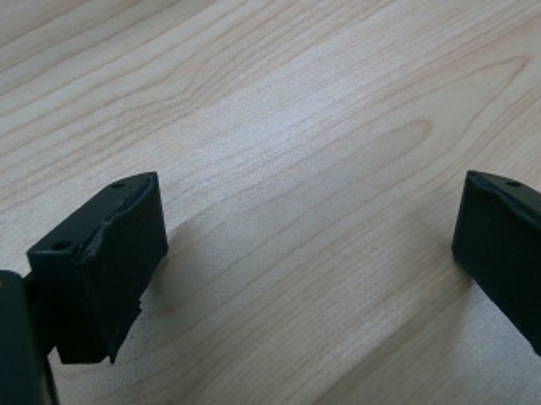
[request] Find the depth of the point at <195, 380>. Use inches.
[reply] 3.5 in
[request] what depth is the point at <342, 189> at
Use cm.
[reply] 10.9 cm
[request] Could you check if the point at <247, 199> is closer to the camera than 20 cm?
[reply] Yes
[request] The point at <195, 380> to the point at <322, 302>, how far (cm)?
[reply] 3.6 cm
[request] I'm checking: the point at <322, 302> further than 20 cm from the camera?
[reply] No
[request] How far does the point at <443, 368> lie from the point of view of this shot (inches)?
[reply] 3.4 in
